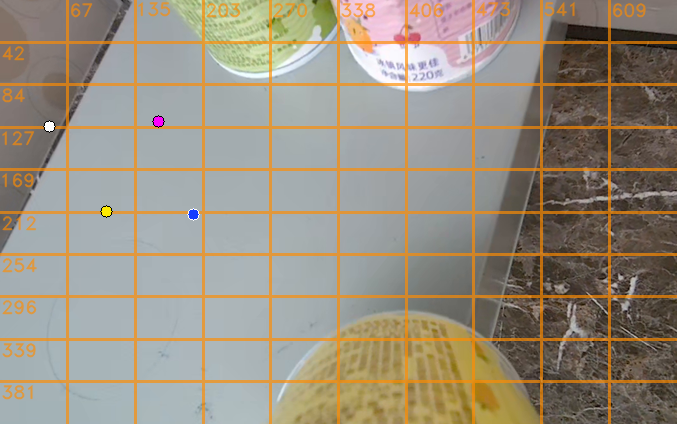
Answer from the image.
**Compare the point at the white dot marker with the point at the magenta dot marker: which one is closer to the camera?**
point at the magenta dot marker

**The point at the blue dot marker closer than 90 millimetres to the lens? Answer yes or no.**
no

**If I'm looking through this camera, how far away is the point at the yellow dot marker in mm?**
208

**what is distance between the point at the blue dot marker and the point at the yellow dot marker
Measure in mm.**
44

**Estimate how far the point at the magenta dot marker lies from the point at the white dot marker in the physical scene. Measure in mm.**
759

